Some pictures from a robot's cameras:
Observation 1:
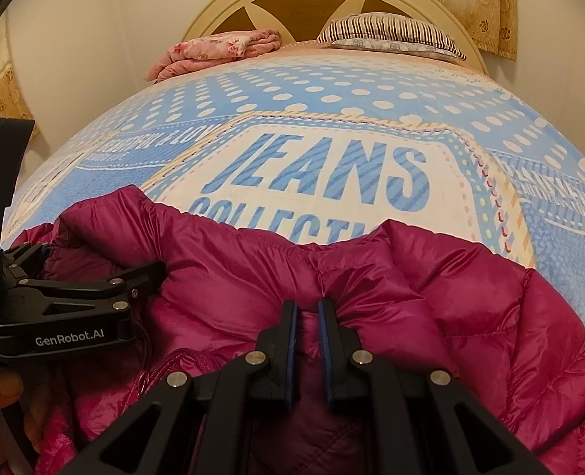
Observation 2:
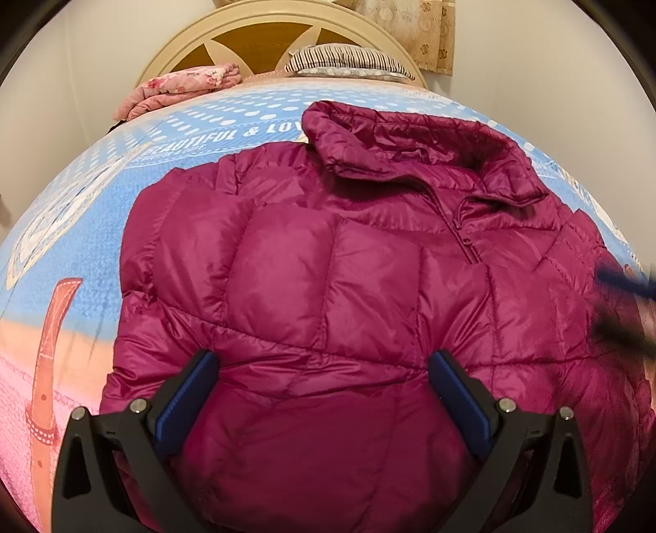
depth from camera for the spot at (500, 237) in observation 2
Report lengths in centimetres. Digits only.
15.7
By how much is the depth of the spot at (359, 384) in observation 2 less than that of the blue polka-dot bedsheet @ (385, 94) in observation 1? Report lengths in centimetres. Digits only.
23.6
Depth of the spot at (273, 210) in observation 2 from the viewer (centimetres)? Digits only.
13.2
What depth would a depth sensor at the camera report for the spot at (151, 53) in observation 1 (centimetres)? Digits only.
130.1
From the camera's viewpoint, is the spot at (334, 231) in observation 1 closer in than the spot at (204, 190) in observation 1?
Yes.
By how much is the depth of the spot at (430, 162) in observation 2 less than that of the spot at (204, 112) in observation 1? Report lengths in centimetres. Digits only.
12.0
